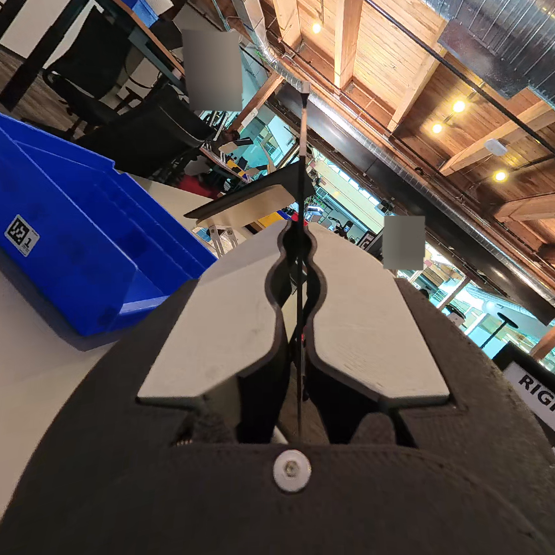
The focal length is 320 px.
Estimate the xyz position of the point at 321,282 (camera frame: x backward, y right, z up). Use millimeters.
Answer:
(-94, 13, -1)

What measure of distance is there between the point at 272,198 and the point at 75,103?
2331 millimetres

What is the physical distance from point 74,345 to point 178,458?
0.35 m

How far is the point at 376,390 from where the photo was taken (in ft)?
0.22

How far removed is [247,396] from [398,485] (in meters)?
0.03

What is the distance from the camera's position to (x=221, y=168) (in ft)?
14.63

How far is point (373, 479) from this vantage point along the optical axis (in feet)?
0.17

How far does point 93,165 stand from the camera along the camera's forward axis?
54.4 centimetres

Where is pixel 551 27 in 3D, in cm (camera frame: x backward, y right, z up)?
(-158.7, 156.9, 143.7)

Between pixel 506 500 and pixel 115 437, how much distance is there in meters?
0.07

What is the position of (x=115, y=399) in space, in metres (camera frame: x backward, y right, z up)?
(-0.068, -0.031, -0.023)

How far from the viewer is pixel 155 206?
1.811 ft

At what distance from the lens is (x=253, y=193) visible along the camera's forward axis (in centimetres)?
74.2

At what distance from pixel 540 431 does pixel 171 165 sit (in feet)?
15.61

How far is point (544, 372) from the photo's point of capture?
52.7cm

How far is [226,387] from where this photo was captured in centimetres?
6.9

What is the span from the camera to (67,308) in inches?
14.19
